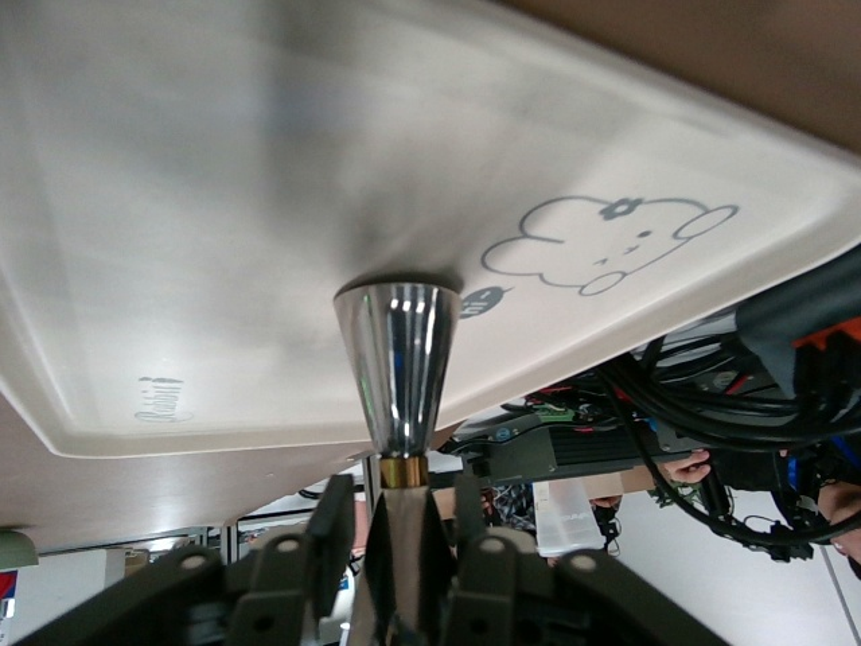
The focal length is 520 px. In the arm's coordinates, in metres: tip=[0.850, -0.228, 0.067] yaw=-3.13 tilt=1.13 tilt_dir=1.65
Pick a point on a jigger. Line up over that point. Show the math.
Jigger: at (396, 323)
Spot straight below the gripper: (375, 324)
Error right in the picture: about 0.008 m
Error up in the picture: about 0.034 m
Picture right, in the arm's axes = (cos(yaw), sin(yaw)) = (cos(-3.13), sin(-3.13)) = (-1.000, -0.012)
Picture up, in the arm's axes = (-sin(yaw), cos(yaw)) = (0.012, -1.000)
Move = error right * picture right + error up * picture up = 0.008 * (-1.000, -0.012) + 0.034 * (0.012, -1.000) = (-0.008, -0.034) m
New position = tip + move = (0.850, -0.228) + (-0.008, -0.034) = (0.842, -0.262) m
Distance to move = sqrt((-0.008)^2 + (-0.034)^2) = 0.035 m
Lined up before moving (within 0.02 m)? 0.035 >= 0.02, so no
